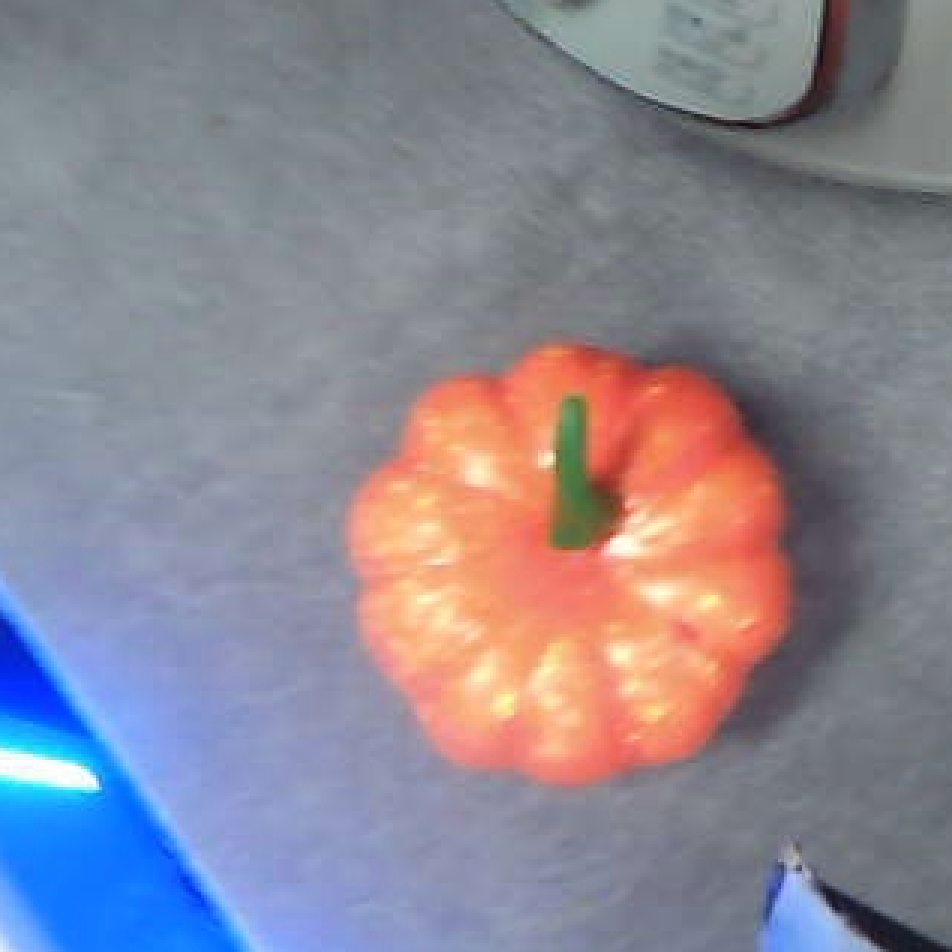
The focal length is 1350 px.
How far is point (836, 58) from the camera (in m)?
0.205
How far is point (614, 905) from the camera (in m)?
0.282
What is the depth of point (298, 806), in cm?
29.9
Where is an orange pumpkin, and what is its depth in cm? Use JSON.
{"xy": [569, 560], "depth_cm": 24.0}
